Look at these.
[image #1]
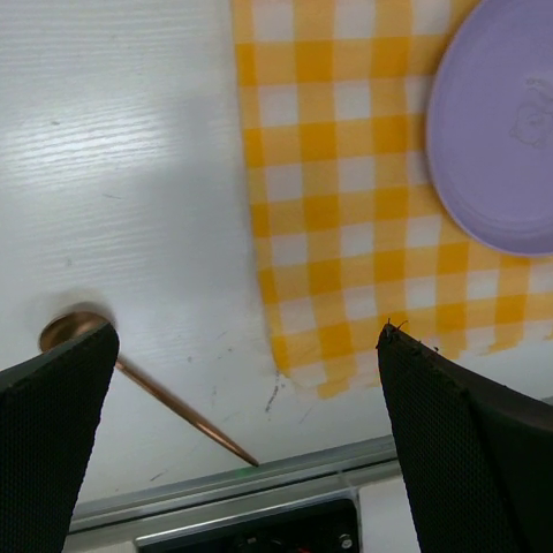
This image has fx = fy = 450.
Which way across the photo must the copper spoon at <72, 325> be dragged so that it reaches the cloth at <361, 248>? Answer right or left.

right

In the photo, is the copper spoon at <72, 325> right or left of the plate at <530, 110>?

left

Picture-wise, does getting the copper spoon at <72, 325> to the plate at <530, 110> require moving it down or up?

up

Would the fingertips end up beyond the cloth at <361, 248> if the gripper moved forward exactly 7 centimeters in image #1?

no

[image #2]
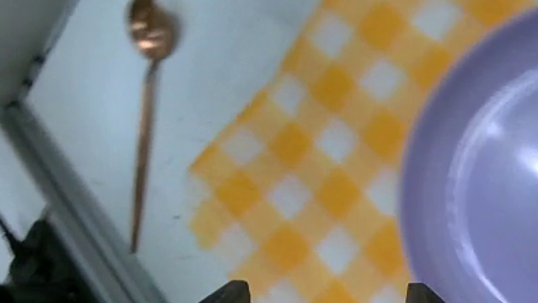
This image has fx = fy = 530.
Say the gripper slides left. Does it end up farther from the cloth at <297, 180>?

no

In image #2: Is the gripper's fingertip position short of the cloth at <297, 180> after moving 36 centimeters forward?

no

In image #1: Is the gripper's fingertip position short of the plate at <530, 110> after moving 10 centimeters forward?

yes

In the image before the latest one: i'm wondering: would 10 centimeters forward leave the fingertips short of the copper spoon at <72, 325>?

no

